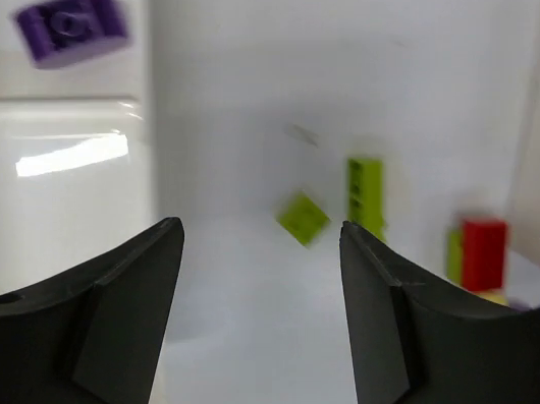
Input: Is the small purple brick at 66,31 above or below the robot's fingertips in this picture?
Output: The small purple brick at 66,31 appears above the robot's fingertips in the picture.
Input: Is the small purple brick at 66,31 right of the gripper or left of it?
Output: Left, no doubt.
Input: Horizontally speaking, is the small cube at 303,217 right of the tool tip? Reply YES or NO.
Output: YES
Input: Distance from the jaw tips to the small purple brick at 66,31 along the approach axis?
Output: Estimated 162 mm.
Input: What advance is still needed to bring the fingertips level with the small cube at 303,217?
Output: Looks like 105 mm.
